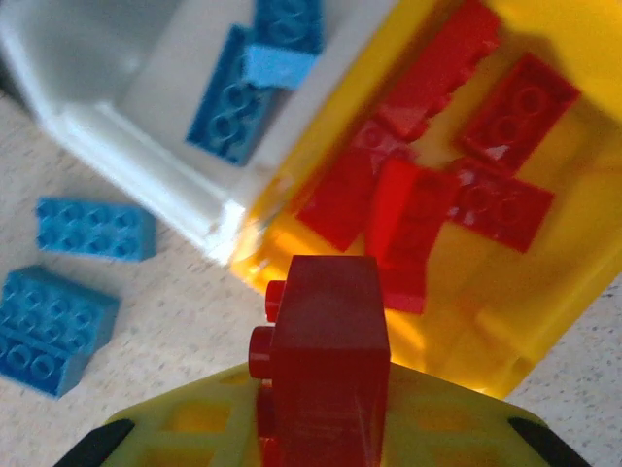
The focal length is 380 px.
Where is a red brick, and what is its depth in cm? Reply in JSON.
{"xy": [326, 350], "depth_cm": 6.4}
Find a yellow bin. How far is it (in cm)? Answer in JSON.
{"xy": [583, 204], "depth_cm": 16.7}
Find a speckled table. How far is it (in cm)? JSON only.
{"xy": [176, 332], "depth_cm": 23.9}
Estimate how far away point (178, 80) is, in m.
0.215
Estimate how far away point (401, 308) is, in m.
0.187
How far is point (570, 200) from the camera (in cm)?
17.6
